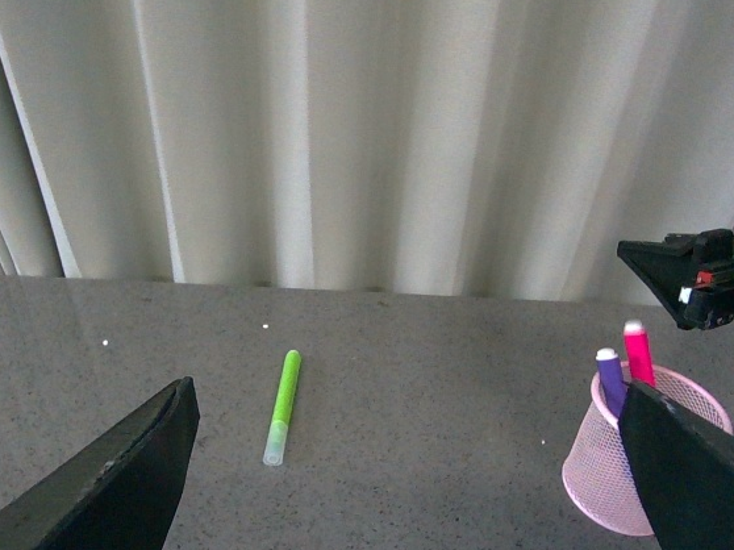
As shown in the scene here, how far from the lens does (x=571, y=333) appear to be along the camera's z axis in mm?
607

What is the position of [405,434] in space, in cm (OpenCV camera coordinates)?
(3.4, 14.0, 45.8)

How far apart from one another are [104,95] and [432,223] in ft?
1.260

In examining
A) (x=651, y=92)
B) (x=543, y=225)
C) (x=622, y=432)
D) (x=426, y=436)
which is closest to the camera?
(x=622, y=432)

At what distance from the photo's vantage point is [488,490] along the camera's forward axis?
1.360 ft

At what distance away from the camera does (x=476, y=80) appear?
1.701 ft

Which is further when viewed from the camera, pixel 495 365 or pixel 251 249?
pixel 251 249

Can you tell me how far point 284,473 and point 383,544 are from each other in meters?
0.096

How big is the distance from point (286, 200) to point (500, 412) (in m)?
0.317

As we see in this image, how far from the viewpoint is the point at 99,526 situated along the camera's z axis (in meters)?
0.067

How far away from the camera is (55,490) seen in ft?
0.219

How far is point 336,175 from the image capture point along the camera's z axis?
1.873 feet

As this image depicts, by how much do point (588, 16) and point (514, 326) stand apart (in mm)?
328

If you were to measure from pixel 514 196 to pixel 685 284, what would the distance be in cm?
32.4

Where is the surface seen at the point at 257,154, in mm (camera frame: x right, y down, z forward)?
(-124, -136, 595)

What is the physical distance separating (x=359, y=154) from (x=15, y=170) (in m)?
0.392

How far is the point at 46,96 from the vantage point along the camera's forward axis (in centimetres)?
52.6

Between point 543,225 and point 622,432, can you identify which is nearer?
point 622,432

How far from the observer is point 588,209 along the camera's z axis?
60.2cm

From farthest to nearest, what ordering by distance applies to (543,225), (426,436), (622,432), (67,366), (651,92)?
(543,225)
(651,92)
(67,366)
(426,436)
(622,432)

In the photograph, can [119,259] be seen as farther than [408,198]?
Yes

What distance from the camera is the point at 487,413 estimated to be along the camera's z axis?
0.487 m

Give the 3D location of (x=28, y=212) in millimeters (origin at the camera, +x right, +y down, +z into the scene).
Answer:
(-404, -75, 615)
